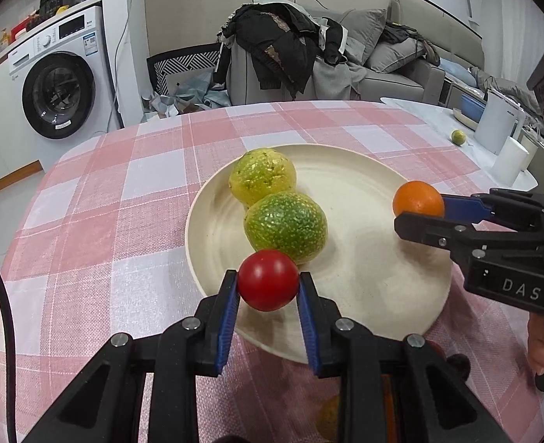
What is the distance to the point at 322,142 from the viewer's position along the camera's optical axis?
328 mm

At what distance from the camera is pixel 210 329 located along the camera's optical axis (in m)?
0.08

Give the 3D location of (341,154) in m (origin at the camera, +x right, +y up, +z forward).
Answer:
(0.079, 0.075, 0.257)

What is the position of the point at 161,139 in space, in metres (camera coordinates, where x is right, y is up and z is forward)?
(-0.170, 0.125, 0.326)

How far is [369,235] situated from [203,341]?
0.18 metres

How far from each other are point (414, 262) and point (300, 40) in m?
1.20

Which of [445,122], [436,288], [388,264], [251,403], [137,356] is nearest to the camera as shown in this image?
[137,356]

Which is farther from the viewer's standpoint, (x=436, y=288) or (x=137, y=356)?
(x=436, y=288)

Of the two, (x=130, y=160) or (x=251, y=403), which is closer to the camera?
(x=251, y=403)

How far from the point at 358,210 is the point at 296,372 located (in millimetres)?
159

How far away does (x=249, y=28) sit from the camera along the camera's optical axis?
0.85 m

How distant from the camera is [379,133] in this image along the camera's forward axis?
366mm

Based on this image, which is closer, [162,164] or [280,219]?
[280,219]

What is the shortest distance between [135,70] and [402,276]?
1524 mm

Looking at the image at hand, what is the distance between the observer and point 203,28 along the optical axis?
1.29 m

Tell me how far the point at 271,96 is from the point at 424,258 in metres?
1.16

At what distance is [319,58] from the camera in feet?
3.49

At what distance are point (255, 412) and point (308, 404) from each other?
34mm

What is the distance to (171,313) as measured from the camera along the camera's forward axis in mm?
157

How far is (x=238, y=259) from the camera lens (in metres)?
0.19

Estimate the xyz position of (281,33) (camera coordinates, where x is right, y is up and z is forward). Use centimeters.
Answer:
(4.5, 86.0, 85.1)

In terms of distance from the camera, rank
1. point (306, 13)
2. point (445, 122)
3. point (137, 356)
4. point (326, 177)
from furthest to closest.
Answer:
1. point (306, 13)
2. point (445, 122)
3. point (326, 177)
4. point (137, 356)

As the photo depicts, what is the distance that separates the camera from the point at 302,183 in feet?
0.81
